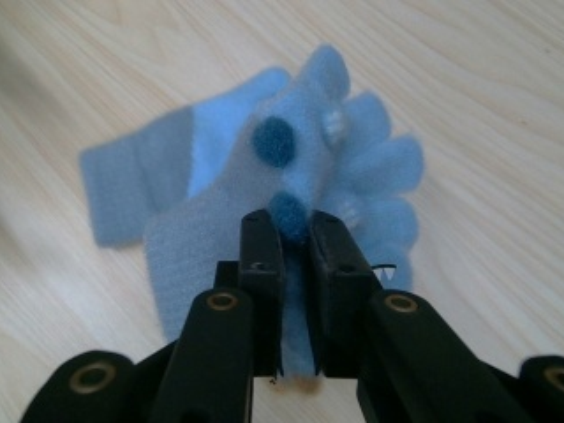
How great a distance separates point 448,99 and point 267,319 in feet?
0.658

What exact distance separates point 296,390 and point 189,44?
20.2cm

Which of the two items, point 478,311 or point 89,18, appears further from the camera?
point 89,18

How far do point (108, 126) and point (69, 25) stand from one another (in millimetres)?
76

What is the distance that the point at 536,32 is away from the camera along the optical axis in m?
0.235

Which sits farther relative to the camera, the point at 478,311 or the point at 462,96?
the point at 462,96

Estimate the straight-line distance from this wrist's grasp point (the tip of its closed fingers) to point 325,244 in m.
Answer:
0.036

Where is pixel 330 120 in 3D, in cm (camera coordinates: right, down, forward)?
(1.1, -2.2, 9.4)

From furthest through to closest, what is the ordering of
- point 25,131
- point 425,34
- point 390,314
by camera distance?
point 425,34
point 25,131
point 390,314

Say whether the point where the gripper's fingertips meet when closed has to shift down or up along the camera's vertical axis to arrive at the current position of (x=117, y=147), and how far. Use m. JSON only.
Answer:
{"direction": "up", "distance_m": 0.040}

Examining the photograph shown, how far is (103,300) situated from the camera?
0.630 ft

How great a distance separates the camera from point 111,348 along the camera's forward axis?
0.612ft

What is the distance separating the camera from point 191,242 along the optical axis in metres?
0.101

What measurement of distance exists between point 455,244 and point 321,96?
143mm

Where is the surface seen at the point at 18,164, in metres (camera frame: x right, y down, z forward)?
(-0.151, -0.027, 0.207)

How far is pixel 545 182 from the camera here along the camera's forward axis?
0.705 ft

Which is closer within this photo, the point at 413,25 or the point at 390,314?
the point at 390,314

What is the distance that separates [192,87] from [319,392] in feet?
0.586

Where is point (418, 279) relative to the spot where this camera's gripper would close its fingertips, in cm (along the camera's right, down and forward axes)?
(7.0, 2.8, 8.9)

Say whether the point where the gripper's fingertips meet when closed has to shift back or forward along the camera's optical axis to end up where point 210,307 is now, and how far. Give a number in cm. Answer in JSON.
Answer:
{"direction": "back", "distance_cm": 5.3}

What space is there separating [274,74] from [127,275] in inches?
5.40

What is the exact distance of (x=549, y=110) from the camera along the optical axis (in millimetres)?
224

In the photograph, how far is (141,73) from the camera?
0.222 meters

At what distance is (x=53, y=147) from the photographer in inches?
8.27

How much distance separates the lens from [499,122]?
22.2 centimetres

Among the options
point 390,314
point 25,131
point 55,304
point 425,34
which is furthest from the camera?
point 425,34

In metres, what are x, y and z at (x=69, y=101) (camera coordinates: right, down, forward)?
(-0.126, -0.066, 0.217)
